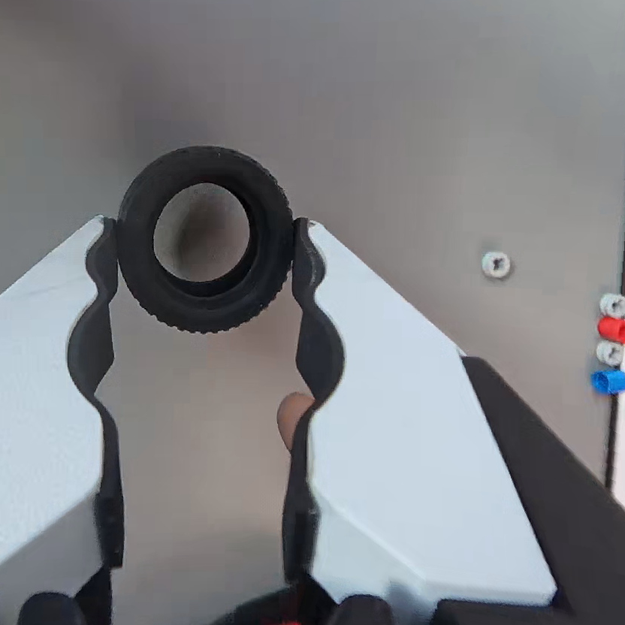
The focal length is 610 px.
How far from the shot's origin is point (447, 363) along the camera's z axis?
96 mm

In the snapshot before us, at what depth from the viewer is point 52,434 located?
7.5 centimetres

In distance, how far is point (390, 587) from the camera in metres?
0.070

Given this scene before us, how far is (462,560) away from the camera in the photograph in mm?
70

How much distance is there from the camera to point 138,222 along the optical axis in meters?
0.130
